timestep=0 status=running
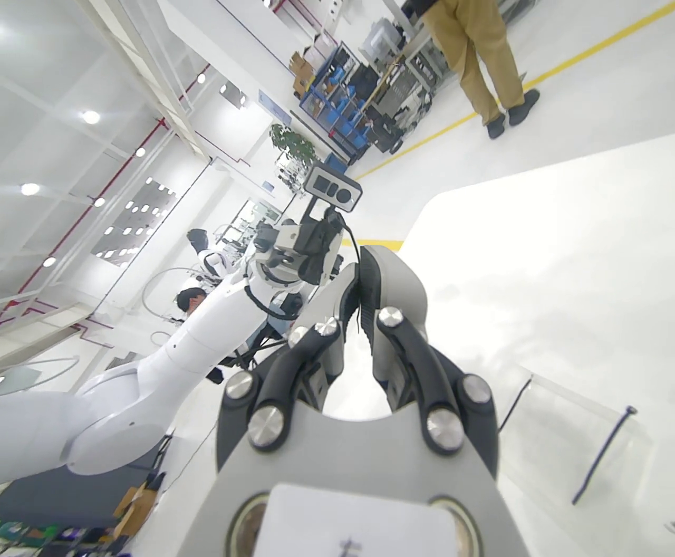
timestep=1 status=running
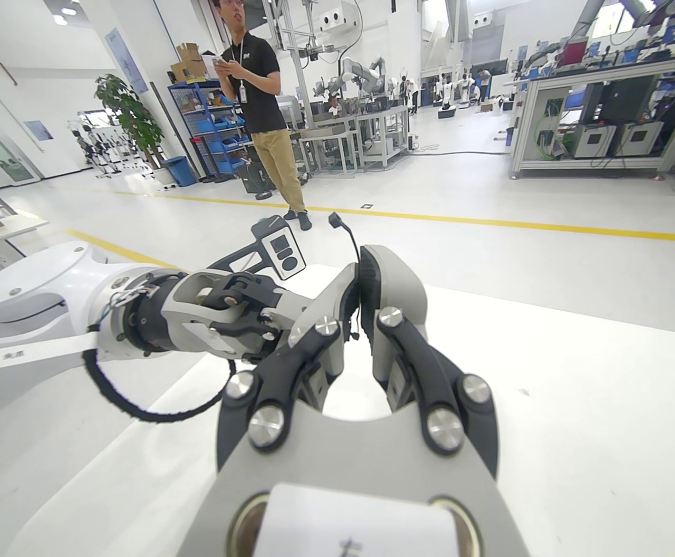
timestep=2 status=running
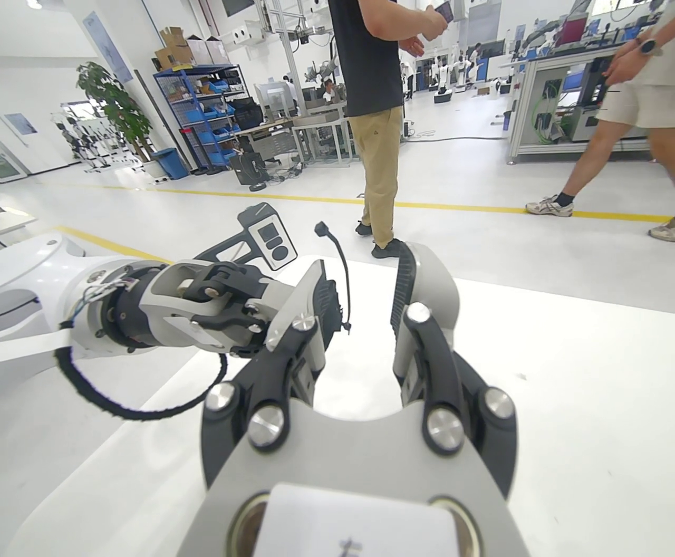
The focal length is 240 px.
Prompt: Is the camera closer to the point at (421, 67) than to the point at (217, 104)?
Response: No

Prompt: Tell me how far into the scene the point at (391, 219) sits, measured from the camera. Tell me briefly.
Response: The depth is 1.58 meters.

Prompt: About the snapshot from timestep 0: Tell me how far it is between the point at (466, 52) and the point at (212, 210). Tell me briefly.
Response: It's about 6.18 meters.

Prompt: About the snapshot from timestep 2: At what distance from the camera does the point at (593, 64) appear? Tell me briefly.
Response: Roughly 2.18 meters.

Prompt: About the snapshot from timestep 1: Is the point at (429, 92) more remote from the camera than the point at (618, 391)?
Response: Yes

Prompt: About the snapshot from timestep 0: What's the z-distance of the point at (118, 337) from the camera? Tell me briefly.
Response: It's 5.42 meters away.

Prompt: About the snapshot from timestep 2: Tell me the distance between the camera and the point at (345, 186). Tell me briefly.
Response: Roughly 3.06 meters from the viewpoint.

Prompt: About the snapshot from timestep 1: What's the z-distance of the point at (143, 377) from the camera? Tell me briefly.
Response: It's 1.30 meters away.

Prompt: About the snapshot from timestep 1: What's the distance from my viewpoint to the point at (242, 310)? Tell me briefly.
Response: That's 0.16 meters.

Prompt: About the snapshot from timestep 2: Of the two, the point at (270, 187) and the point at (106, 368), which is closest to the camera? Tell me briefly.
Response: The point at (106, 368).

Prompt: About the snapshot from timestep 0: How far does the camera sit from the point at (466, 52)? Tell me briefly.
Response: Maybe 1.54 meters.

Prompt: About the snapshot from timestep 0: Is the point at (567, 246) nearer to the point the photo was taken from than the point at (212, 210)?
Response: Yes

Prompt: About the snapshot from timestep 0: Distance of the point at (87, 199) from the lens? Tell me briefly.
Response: Around 4.84 meters.

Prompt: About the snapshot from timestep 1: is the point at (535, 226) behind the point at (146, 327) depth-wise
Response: Yes

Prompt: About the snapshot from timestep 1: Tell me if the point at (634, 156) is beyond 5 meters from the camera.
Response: No

